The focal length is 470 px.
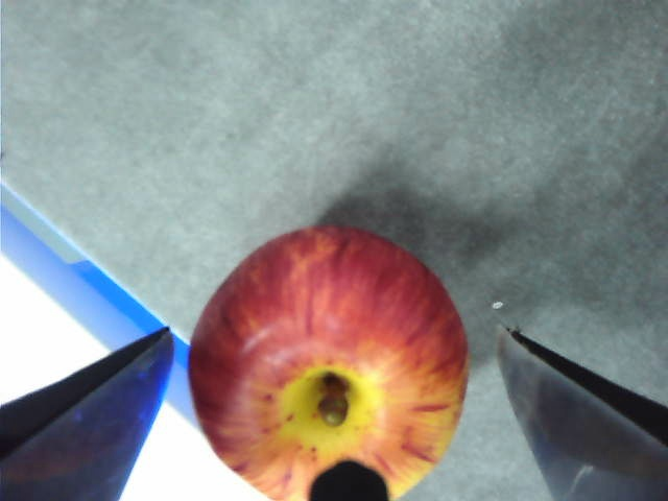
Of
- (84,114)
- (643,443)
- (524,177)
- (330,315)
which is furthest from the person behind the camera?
(84,114)

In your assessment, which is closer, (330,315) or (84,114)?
(330,315)

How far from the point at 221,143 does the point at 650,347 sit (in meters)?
0.16

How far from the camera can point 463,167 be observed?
153 mm

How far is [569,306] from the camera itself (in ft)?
0.52

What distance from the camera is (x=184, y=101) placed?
165 millimetres

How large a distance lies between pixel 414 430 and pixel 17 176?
17.8cm

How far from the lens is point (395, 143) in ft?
0.51

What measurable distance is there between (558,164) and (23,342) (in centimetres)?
22.6

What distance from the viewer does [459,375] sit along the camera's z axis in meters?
0.11

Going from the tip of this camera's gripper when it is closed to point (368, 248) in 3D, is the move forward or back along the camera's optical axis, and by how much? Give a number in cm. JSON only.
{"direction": "back", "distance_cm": 2.2}

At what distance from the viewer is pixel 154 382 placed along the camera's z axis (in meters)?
0.11

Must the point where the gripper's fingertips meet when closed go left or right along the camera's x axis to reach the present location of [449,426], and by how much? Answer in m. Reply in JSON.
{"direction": "right", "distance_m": 0.025}

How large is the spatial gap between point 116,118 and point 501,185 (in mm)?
137

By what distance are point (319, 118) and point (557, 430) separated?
0.11m

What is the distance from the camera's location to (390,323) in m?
0.10

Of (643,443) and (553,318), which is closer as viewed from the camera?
(643,443)

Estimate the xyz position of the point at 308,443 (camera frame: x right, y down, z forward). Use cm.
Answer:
(-0.8, 4.5, 11.0)

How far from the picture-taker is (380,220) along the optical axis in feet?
0.53

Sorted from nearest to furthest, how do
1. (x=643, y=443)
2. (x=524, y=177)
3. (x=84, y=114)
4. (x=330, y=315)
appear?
(x=643, y=443) < (x=330, y=315) < (x=524, y=177) < (x=84, y=114)

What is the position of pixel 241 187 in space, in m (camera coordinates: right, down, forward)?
(-0.036, -0.022, 0.169)

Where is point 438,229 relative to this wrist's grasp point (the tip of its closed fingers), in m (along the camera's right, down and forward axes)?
(0.033, -0.033, 0.025)

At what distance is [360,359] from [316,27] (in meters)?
0.11

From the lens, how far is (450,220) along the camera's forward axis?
6.20 inches

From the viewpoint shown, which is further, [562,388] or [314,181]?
[314,181]

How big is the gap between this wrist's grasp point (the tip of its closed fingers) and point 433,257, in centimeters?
4.8

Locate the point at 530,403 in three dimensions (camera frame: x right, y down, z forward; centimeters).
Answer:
(4.6, 3.8, 11.6)
